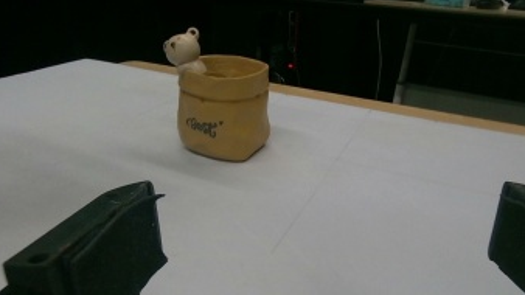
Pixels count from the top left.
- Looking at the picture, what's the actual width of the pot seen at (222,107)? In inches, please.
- I'd put it at 3.0 inches.
